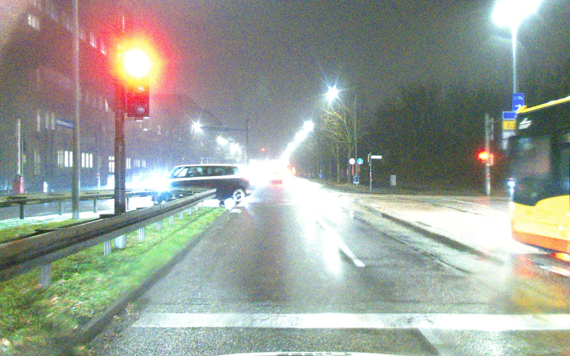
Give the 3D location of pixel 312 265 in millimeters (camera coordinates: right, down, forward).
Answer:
(384, 1478, 8199)

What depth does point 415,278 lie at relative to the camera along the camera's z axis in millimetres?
7352

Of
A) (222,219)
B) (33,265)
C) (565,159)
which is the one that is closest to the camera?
(33,265)

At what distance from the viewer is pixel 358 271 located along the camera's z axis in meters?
7.72

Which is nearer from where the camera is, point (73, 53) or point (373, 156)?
point (73, 53)

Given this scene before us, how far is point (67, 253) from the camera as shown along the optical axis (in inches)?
198

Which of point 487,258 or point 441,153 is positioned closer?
point 487,258

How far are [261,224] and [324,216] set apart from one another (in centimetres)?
326

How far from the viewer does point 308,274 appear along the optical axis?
7.61 metres

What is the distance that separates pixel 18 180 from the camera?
3675 cm

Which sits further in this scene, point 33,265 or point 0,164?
point 0,164

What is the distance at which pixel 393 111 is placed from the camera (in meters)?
74.8

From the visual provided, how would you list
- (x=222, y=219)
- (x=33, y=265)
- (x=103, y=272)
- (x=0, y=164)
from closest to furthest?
1. (x=33, y=265)
2. (x=103, y=272)
3. (x=222, y=219)
4. (x=0, y=164)

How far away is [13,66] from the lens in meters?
43.7

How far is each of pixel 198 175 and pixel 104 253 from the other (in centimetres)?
1510

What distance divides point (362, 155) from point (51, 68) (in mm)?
34567

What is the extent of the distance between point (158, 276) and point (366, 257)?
13.3ft

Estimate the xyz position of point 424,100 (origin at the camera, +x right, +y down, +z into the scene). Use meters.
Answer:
(19.62, -10.37, 69.90)

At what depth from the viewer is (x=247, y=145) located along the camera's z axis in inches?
1784

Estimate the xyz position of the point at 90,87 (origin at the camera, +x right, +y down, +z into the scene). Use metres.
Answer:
(-25.79, -10.82, 62.22)

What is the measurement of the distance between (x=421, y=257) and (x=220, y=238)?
476 cm

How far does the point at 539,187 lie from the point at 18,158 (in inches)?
1488

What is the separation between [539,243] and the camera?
9.05m
